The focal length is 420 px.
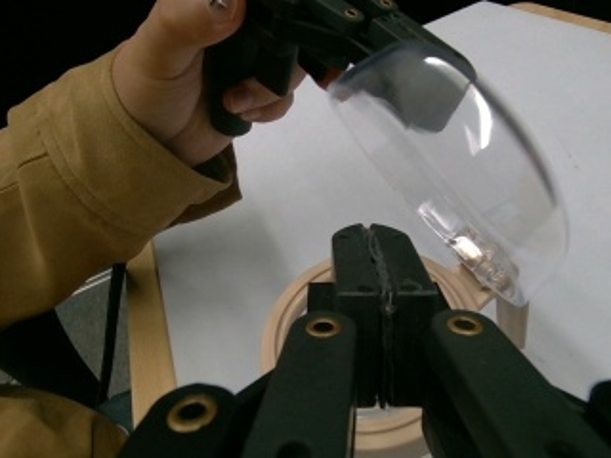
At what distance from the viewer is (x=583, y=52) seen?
398 mm

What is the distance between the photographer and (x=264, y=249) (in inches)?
12.58

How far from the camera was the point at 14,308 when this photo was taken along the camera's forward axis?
27.3 cm

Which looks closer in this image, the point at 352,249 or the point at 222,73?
the point at 352,249

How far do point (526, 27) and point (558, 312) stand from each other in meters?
0.386

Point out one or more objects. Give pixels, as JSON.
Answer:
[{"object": "clear lid", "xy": [463, 161]}]

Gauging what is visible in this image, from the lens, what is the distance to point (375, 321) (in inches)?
2.98

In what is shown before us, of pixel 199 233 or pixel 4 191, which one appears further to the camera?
pixel 199 233

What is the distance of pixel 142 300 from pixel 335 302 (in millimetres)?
274

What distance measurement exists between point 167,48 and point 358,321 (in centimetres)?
15.8

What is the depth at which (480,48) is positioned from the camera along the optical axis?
0.453m

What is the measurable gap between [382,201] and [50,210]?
0.218 meters

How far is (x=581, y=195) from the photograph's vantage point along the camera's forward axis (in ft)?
0.901

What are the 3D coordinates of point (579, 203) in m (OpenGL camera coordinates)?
(0.187, 0.018, -0.271)

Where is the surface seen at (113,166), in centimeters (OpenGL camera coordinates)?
(-10.2, 3.3, -22.8)

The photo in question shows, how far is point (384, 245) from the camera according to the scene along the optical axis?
0.308 feet

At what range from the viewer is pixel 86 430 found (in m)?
0.273

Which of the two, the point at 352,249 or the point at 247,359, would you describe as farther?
the point at 247,359
